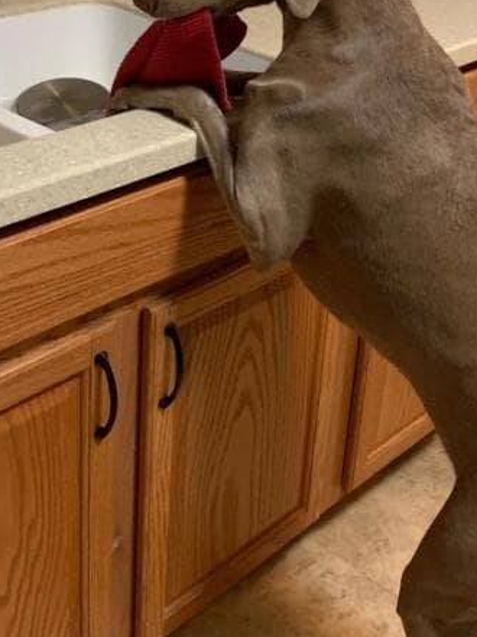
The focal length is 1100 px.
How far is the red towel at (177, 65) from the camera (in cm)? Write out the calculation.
Edge pixels: (111, 85), (228, 101)
Real span ≈ 12.9 cm
Span in the image = √((228 - 111)² + (101 - 85)²) = 118 px
Distance from the camera = focal length × real span / span in the image = 1100 × 12.9 / 118 = 120.3 cm
